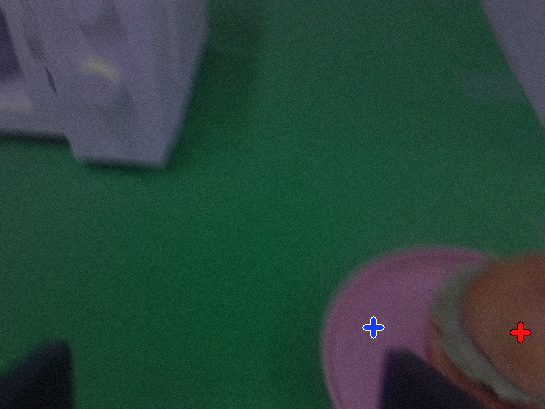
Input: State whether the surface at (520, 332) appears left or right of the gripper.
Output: right
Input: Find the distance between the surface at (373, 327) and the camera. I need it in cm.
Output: 42.0
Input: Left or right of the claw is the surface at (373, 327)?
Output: right
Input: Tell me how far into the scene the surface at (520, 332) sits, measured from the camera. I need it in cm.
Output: 32.9
